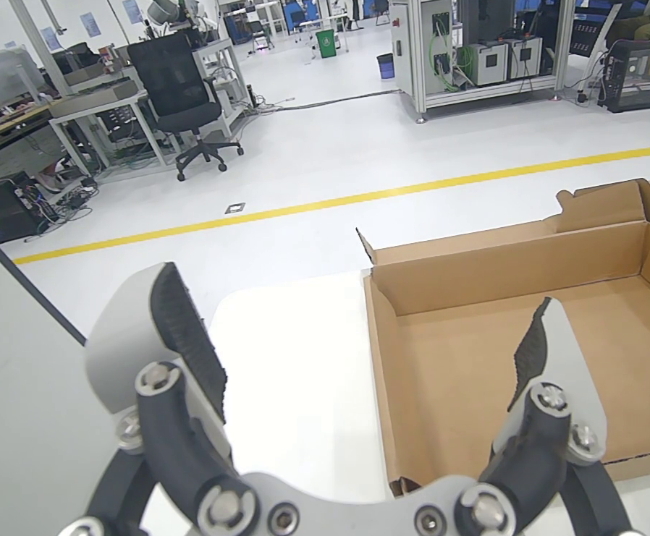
<question>What depth would a depth sensor at the camera report for the point at 340,82? No need to be exact. Answer in a sentence.</question>
<answer>It's about 4.4 metres away.</answer>
<question>Along the viewing direction, how far away is the point at 99,64? No need to be exact. Answer in a sentence.</question>
<answer>It's roughly 3.6 metres from the lens.</answer>
<question>What's the front-to-back distance from the point at 553,328 to the point at 146,163, relative to the camera? No need to be exact. Tell me briefly.</question>
<answer>About 3.5 metres.</answer>
<question>Estimate the distance between the camera and the point at 371,43. No need to be exact. Answer in a sentence.</question>
<answer>It's 5.4 metres away.</answer>
<question>how far away is the point at 448,434 from the camera in this shot
No need to be exact. Answer in a sentence.</question>
<answer>It's about 0.3 metres away.</answer>
<question>Are the camera and the point at 271,185 more than 1 metre apart? True or false?</question>
<answer>True</answer>
